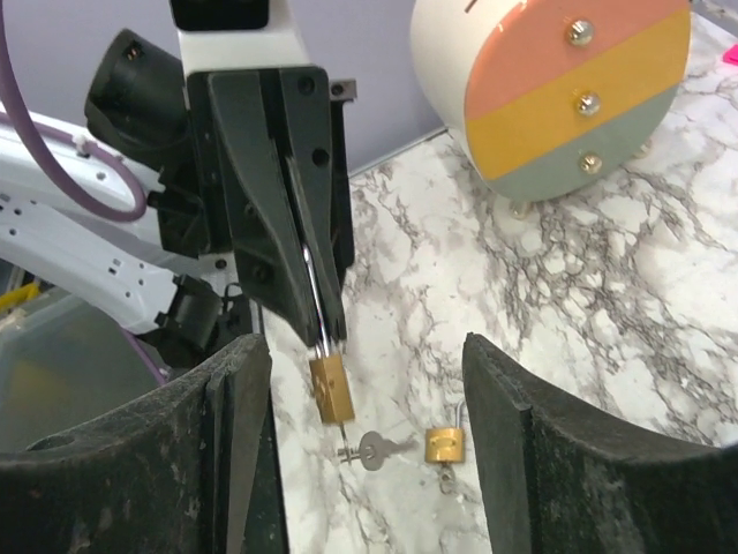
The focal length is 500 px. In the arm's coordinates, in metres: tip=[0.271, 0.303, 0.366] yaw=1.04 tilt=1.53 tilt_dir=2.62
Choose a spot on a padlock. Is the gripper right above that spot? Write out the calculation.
Padlock: at (332, 388)
Spot straight below the gripper: (523, 546)
Gap right in the image: about -0.026 m
Gap up in the image: about 0.005 m
Image right, in the arm's axes = (cos(yaw), sin(yaw)) = (cos(1.04), sin(1.04)) = (0.506, 0.862)
Image up, in the arm's axes = (-sin(yaw), cos(yaw)) = (-0.862, 0.506)
Move = gap right * image right + gap up * image up = -0.026 * (0.506, 0.862) + 0.005 * (-0.862, 0.506) = (-0.017, -0.020) m
Target = tip + move = (0.271, 0.303) + (-0.017, -0.020) = (0.254, 0.283) m
Length of the move = sqrt((-0.017)^2 + (-0.020)^2) = 0.026 m
Lined up (within 0.02 m)? 0.026 >= 0.02, so no
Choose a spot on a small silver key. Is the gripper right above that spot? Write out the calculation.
Small silver key: at (369, 448)
Spot straight below the gripper: (523, 546)
Gap right in the image: about -0.139 m
Gap up in the image: about 0.100 m
Image right, in the arm's axes = (cos(yaw), sin(yaw)) = (cos(1.04), sin(1.04)) = (0.506, 0.862)
Image up, in the arm's axes = (-sin(yaw), cos(yaw)) = (-0.862, 0.506)
Move = gap right * image right + gap up * image up = -0.139 * (0.506, 0.862) + 0.100 * (-0.862, 0.506) = (-0.157, -0.069) m
Target = tip + move = (0.271, 0.303) + (-0.157, -0.069) = (0.114, 0.234) m
Length of the move = sqrt((-0.157)^2 + (-0.069)^2) = 0.171 m
Lined up (within 0.02 m)? 0.171 >= 0.02, so no
